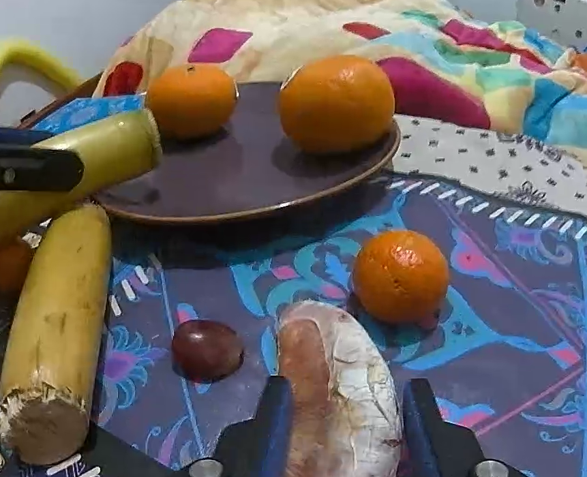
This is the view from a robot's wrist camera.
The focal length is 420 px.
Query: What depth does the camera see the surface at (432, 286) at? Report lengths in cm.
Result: around 14.3 centimetres
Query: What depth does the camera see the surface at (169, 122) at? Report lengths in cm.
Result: around 26.1 centimetres
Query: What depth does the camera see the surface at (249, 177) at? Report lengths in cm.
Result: around 23.7 centimetres
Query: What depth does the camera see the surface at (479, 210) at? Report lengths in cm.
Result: around 21.3 centimetres
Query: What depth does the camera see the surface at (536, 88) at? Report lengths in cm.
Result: around 44.7 centimetres
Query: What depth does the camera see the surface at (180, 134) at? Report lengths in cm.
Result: around 26.7 centimetres
